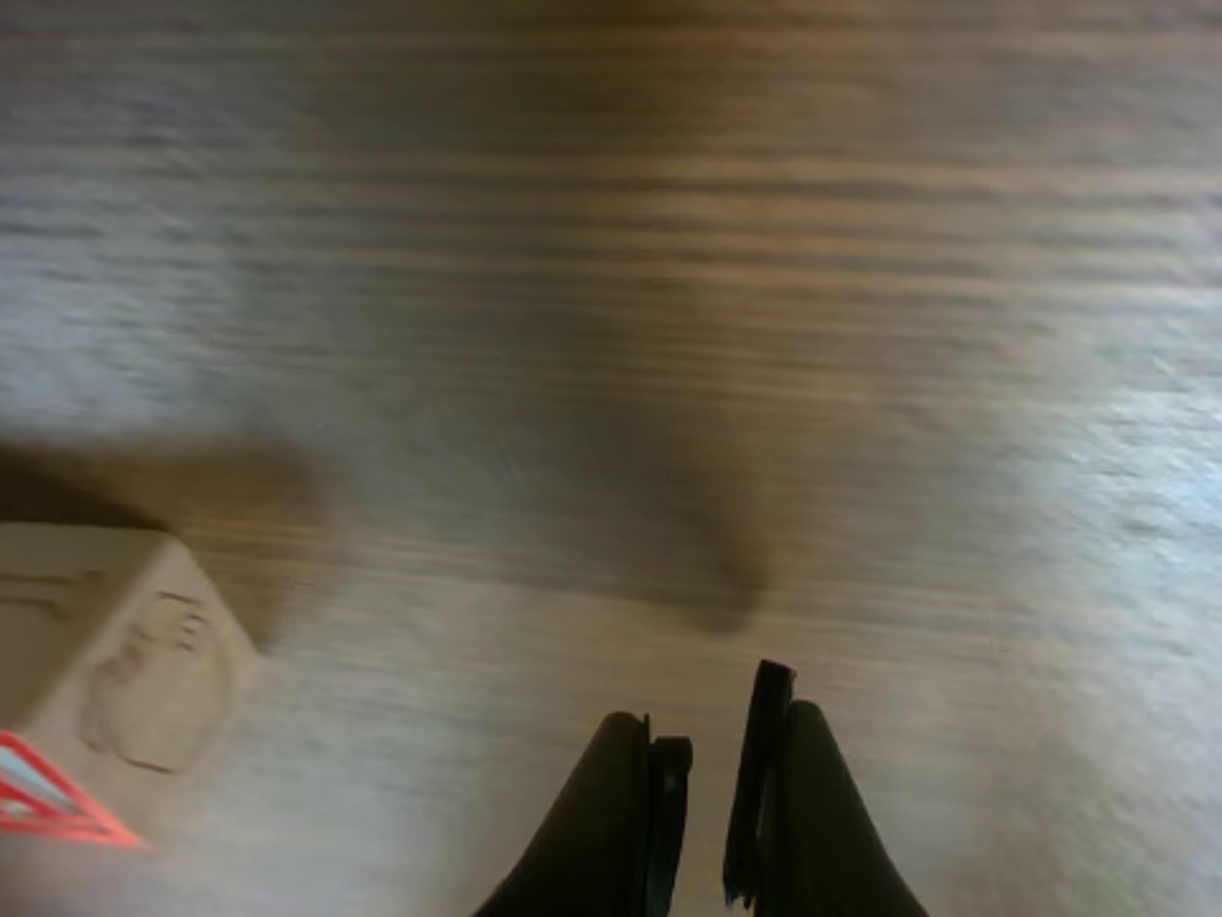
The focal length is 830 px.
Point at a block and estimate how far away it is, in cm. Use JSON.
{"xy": [49, 683], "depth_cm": 9.5}
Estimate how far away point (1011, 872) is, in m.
0.137
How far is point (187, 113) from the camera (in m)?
0.071
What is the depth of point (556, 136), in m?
0.067
